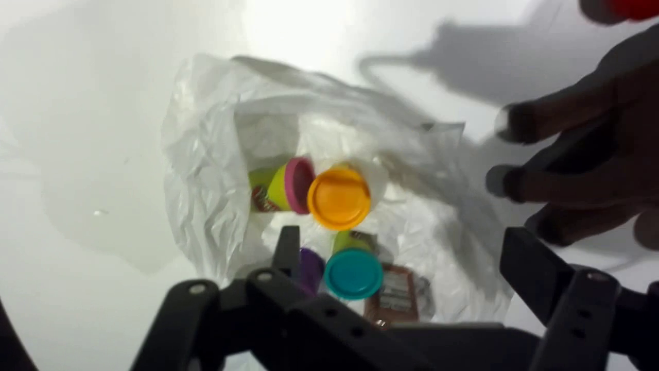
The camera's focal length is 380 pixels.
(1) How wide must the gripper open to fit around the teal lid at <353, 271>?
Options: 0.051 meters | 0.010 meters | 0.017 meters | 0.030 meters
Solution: 0.051 meters
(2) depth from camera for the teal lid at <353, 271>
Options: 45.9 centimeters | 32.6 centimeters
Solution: 32.6 centimeters
